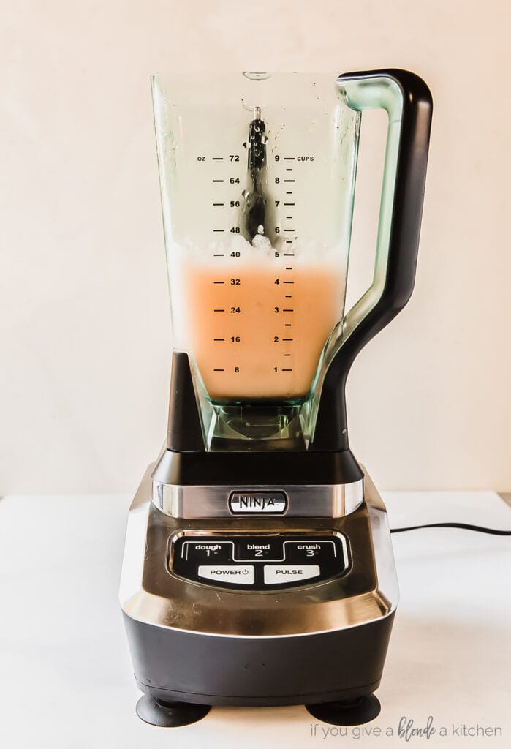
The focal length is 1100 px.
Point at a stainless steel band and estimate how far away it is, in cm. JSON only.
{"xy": [224, 494], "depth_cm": 73.0}
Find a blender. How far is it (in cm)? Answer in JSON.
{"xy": [268, 398], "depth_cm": 78.6}
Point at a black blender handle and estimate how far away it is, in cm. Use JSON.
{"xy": [395, 243], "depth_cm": 70.1}
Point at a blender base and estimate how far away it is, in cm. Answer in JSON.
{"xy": [258, 622], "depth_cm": 67.5}
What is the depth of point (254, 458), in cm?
73.7
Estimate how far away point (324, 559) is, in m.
0.707
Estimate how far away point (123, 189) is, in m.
1.001
